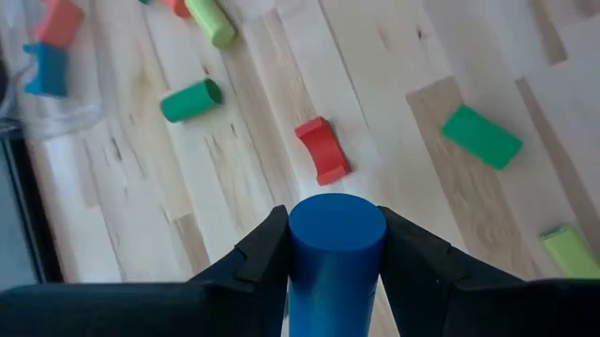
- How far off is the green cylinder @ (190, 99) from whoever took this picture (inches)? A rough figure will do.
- ~13 in
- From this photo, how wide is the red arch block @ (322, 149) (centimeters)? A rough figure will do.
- ~3 cm
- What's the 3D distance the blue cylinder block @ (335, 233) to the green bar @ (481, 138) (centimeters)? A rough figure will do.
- ~23 cm
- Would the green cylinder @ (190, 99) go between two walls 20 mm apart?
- no
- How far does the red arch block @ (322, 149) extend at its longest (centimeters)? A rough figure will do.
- ~6 cm
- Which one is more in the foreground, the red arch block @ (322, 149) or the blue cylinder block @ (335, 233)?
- the blue cylinder block
